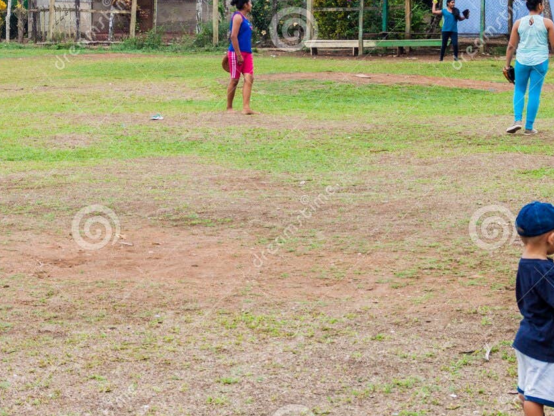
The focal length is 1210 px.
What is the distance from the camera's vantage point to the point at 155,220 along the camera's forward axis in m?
9.98

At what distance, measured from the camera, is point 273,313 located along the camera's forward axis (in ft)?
24.5

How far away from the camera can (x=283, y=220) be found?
10006 millimetres

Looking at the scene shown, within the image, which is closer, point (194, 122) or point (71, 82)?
point (194, 122)

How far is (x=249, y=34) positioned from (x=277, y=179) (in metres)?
4.42

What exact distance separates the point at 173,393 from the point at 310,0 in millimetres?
23135

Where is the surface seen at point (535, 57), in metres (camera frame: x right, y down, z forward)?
(2.88, -1.68, 13.69)

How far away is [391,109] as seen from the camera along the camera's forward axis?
56.2ft

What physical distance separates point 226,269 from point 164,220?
5.29 feet

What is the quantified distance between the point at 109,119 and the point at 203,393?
1045 cm

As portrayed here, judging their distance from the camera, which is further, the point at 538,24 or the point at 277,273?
the point at 538,24

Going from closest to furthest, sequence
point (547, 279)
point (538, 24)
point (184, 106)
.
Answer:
point (547, 279), point (538, 24), point (184, 106)

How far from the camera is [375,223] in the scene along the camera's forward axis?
389 inches

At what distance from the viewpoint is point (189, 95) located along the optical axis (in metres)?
18.9

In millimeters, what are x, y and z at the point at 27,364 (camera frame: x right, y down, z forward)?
(-1333, 837, 6466)

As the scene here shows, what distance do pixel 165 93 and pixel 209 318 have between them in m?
12.3

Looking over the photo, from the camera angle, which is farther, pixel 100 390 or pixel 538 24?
pixel 538 24

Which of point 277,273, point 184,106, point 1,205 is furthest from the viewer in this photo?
point 184,106

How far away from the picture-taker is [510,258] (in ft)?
28.7

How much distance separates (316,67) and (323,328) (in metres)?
17.5

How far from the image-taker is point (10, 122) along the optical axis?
52.0 feet

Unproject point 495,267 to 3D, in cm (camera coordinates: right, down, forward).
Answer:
(150, 41, 850)

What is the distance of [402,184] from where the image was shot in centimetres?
1145
